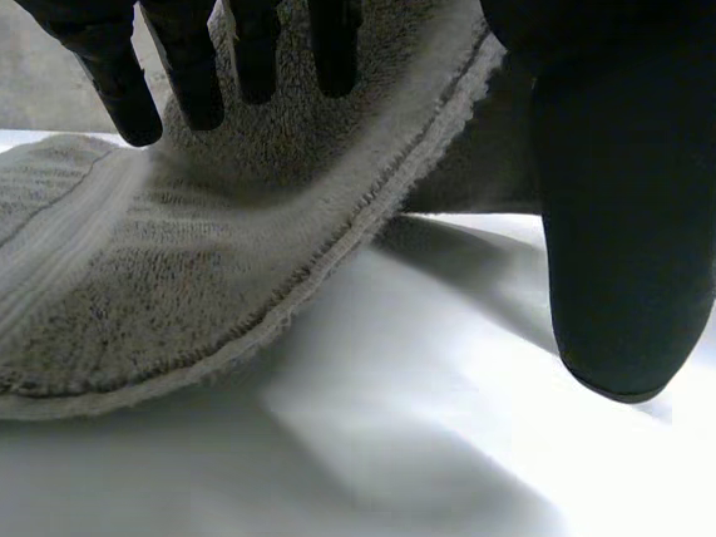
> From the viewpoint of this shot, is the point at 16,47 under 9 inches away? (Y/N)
N
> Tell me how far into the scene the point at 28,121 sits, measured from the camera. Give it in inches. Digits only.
22.7
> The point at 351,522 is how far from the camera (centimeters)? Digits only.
14.1
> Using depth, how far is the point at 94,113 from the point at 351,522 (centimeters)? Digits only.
64.1
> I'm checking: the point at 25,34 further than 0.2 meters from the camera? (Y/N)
Y
